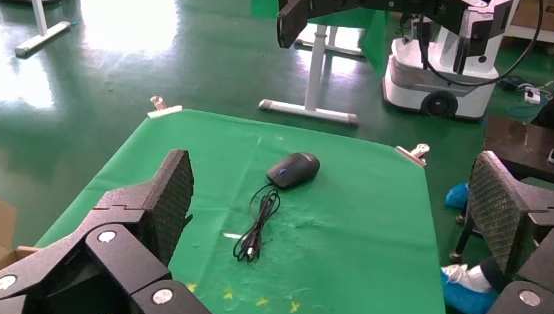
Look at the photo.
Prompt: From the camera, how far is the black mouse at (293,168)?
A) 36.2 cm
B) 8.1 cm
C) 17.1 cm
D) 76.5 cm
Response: D) 76.5 cm

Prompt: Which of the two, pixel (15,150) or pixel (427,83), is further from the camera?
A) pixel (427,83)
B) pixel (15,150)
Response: A) pixel (427,83)

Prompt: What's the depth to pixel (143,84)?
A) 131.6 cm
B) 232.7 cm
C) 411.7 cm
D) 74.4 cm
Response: B) 232.7 cm

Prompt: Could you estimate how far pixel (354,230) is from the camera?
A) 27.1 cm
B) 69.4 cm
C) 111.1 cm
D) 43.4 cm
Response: B) 69.4 cm

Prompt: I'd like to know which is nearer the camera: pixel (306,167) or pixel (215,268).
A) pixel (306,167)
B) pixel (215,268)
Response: B) pixel (215,268)

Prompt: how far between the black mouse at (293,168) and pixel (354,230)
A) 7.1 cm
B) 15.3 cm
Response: B) 15.3 cm

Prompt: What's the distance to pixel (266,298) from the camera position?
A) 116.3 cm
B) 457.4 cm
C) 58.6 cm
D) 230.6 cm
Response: C) 58.6 cm

